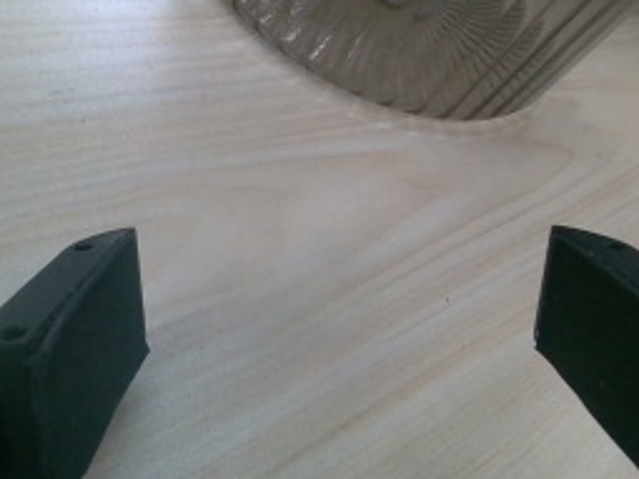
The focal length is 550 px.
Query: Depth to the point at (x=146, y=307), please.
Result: approximately 4.9 in
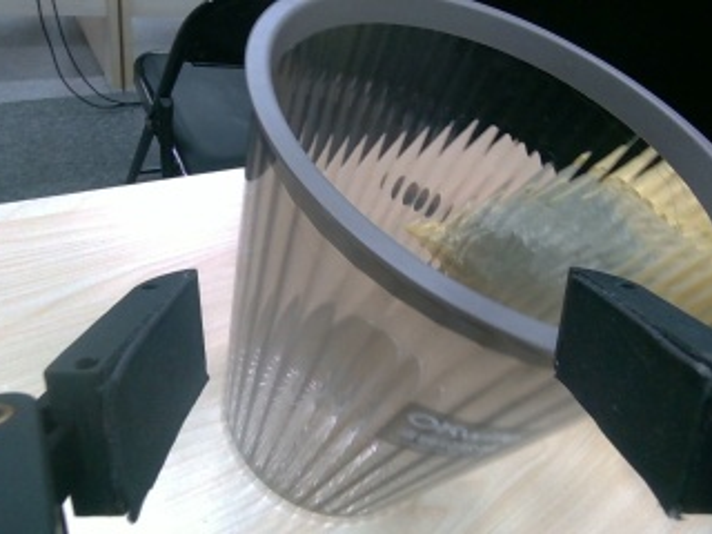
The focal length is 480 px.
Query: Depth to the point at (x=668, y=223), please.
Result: approximately 8.5 in
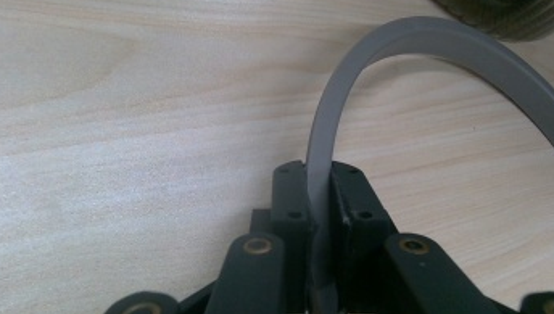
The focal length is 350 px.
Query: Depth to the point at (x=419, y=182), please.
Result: approximately 6.0 in
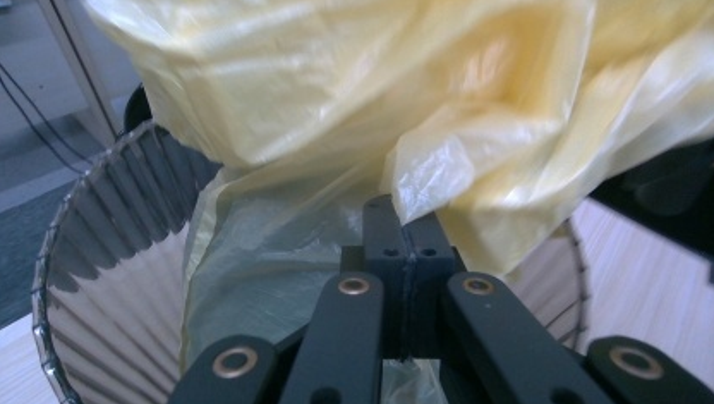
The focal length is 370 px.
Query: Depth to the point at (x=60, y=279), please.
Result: approximately 5.1 in
